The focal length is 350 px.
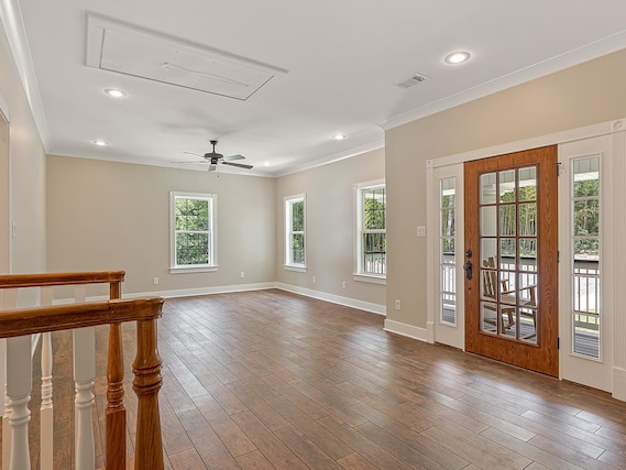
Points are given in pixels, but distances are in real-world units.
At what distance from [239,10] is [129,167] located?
5.52m

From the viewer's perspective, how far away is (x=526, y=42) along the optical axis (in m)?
2.78

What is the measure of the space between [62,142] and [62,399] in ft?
15.1

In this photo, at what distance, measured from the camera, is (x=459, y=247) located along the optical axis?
3.88 m

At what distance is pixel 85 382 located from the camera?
1.31 meters

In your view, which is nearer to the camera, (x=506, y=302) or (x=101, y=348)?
(x=506, y=302)

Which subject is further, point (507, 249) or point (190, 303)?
point (190, 303)

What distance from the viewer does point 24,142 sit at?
142 inches

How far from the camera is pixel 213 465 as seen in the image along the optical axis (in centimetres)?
204

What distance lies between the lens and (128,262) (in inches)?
274

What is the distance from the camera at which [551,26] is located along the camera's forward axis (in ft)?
8.43

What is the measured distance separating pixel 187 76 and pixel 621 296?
4.17 metres

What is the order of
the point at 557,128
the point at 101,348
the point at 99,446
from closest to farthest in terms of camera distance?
1. the point at 99,446
2. the point at 557,128
3. the point at 101,348

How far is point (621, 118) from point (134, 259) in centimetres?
744

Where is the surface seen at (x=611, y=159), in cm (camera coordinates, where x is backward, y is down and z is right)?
(-275, -61, 239)

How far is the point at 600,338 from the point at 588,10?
8.12ft

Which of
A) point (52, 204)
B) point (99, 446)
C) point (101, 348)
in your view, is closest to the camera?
point (99, 446)

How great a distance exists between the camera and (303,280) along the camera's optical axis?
773 centimetres

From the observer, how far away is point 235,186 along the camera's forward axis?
8189mm

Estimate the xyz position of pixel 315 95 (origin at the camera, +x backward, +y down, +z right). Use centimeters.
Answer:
(-387, -153, 3)

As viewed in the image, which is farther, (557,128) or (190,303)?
(190,303)

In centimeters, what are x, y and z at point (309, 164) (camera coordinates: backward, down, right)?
(-740, -148, -6)

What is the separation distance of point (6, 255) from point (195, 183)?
525 cm
